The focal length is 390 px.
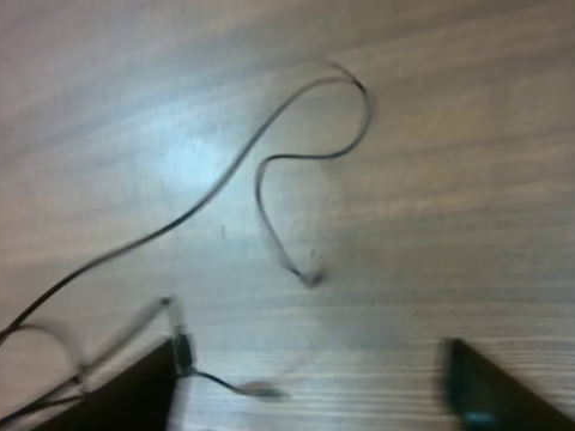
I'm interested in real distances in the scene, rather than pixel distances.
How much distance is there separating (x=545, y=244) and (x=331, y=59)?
243mm

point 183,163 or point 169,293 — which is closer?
point 183,163

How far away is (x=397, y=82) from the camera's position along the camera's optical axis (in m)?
0.329

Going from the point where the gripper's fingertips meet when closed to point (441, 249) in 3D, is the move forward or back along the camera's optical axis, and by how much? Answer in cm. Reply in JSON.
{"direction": "forward", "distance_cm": 23.9}

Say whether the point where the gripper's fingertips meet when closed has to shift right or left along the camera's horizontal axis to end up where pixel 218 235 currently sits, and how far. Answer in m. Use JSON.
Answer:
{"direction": "left", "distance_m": 0.079}

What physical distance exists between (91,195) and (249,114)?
0.747 feet

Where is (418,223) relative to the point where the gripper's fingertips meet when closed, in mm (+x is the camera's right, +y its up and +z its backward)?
(110, 28, -243)

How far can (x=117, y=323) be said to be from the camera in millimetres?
489

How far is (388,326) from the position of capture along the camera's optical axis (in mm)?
361

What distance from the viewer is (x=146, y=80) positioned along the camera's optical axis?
42.6 centimetres

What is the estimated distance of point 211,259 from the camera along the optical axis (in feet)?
1.395

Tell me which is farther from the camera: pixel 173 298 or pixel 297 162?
pixel 173 298

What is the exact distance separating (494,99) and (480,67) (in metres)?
0.028

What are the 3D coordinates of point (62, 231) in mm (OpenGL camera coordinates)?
(-277, -20, -503)

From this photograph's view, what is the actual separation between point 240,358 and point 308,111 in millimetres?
271

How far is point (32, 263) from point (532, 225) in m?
0.581

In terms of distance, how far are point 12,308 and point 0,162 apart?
0.198 meters

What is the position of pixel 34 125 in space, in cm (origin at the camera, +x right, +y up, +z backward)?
(-30.8, 11.1, -49.6)

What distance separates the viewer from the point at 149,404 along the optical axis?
0.246ft

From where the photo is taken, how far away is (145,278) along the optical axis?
1.520ft

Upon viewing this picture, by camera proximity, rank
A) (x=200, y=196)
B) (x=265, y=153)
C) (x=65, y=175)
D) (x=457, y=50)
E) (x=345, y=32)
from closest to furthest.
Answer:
1. (x=457, y=50)
2. (x=345, y=32)
3. (x=265, y=153)
4. (x=200, y=196)
5. (x=65, y=175)

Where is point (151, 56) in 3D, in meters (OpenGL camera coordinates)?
(-0.142, 0.167, -0.420)

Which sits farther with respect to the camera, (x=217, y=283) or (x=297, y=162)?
(x=217, y=283)

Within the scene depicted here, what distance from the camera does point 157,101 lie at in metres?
0.424

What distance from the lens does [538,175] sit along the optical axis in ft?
0.973

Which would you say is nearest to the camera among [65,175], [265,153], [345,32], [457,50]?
[457,50]

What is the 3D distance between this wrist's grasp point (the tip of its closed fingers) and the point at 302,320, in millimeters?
308
